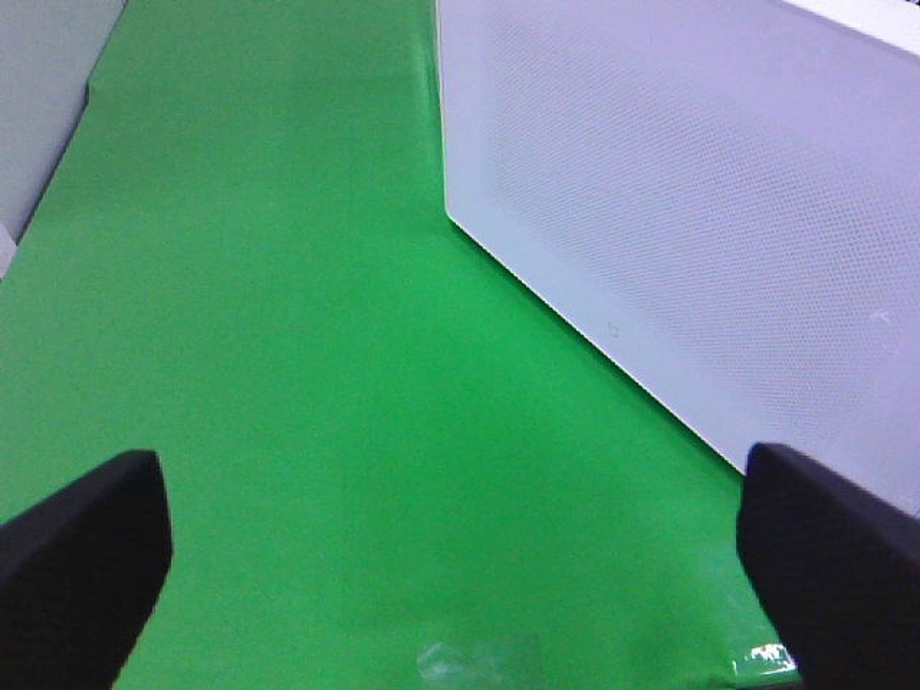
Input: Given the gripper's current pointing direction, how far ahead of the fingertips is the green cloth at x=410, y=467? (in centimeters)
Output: 25.9 cm.
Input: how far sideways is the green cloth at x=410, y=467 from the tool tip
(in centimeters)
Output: Left: 2.4 cm.
